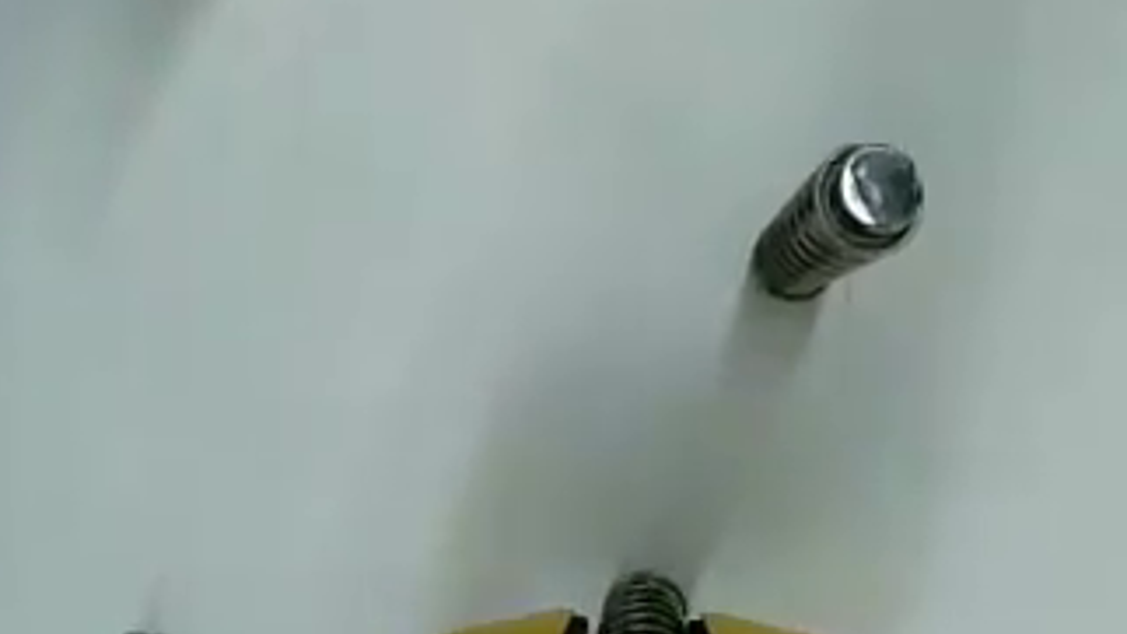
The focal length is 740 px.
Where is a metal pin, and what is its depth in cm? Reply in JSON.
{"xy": [852, 211], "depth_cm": 9.0}
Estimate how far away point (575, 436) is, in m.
0.143
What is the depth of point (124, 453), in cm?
14.4
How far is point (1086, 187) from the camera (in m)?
0.148
